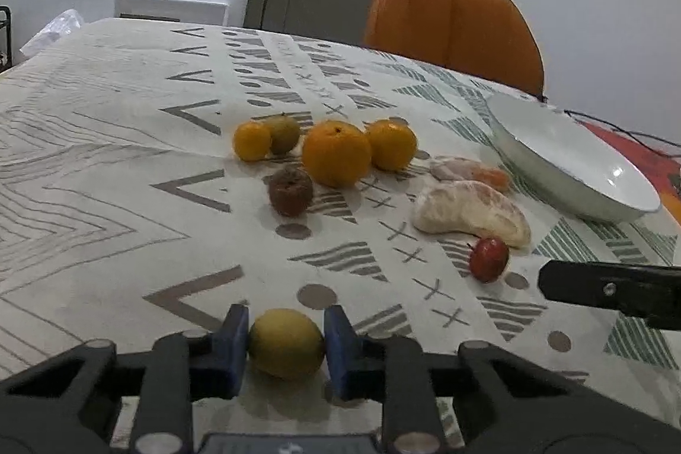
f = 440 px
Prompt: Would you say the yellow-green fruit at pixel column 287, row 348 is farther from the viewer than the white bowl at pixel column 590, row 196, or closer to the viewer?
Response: Closer.

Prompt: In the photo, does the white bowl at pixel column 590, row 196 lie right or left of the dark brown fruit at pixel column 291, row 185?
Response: Right.

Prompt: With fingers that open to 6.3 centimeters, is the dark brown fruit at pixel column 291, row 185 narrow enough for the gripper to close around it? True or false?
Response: True.

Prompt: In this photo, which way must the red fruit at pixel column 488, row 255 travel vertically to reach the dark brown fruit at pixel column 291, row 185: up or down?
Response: Up.

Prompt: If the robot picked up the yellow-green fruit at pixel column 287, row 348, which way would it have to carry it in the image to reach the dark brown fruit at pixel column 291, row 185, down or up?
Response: Up.

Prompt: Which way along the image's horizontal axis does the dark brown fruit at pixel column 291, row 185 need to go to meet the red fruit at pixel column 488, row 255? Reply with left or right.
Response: Right.

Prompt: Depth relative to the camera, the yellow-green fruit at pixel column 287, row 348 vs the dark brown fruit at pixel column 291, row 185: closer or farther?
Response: Closer.

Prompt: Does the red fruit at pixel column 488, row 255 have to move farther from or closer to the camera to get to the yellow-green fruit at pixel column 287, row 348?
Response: Closer.

